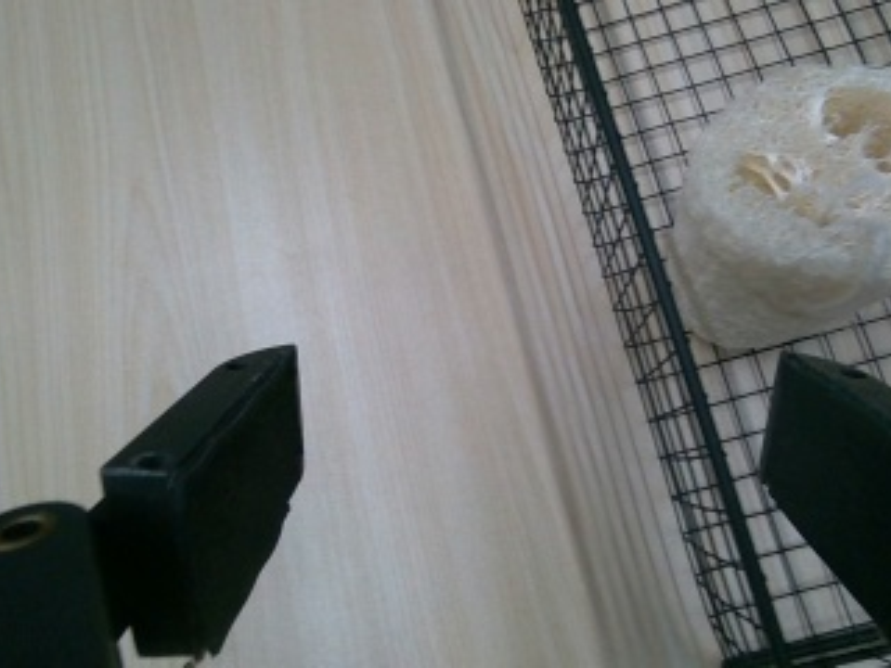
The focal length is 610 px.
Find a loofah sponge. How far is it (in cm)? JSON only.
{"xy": [819, 204], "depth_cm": 13.7}
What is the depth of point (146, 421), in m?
0.23
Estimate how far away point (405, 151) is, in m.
0.24
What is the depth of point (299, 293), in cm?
23.4
